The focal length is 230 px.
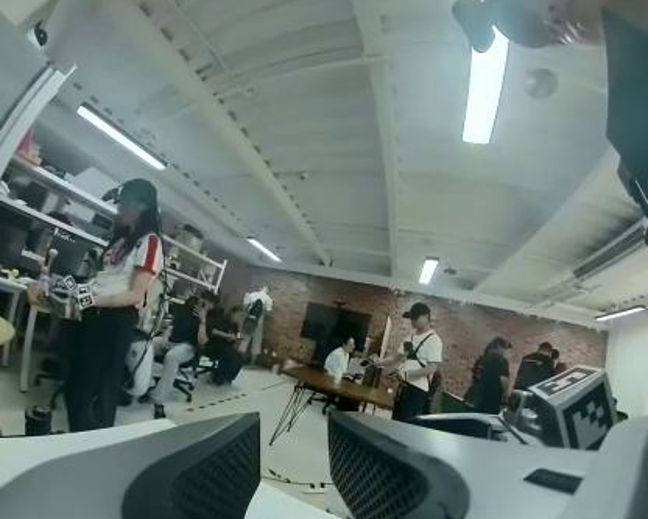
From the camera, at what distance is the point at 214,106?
1.882 meters

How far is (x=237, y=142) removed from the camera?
2.264 metres

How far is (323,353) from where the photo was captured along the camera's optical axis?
12.916 ft

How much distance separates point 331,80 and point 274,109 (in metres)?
0.606

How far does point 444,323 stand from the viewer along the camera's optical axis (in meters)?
4.277

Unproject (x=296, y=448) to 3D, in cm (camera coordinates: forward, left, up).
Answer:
(174.4, 21.6, -173.3)

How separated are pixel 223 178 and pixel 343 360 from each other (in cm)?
321.7

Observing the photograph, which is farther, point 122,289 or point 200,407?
point 200,407

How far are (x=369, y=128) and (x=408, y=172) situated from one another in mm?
639

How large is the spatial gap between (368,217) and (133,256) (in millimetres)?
2942

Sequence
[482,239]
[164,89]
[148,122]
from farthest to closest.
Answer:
[482,239] → [148,122] → [164,89]

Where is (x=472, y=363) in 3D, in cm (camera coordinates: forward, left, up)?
(388.0, -289.4, -189.2)

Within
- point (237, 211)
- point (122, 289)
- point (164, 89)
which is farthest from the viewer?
point (237, 211)

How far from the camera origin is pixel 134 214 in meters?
1.008

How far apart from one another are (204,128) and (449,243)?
356.9cm

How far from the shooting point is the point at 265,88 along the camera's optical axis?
1.746 m

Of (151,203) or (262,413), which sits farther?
(262,413)

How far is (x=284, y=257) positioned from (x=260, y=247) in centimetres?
110.1

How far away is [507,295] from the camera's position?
415.5cm

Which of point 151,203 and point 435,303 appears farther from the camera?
point 435,303

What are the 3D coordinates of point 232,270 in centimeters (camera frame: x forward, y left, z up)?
(573.3, 232.9, -24.6)

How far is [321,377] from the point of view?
204.8 centimetres

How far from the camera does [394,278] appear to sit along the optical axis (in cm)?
483.0
